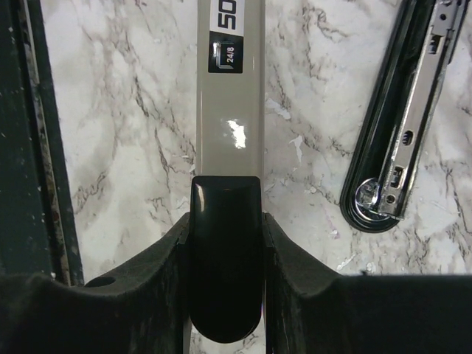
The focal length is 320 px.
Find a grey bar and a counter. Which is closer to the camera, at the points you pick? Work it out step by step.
Grey bar: at (228, 88), depth ~ 12.5 cm
Counter: at (133, 110), depth ~ 23.4 cm
Compare the depths: 12.5 < 23.4
Answer: grey bar
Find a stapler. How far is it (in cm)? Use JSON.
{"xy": [406, 118], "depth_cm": 18.5}
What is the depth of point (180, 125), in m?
0.231
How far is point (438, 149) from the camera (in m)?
0.211
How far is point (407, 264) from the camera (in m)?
0.217
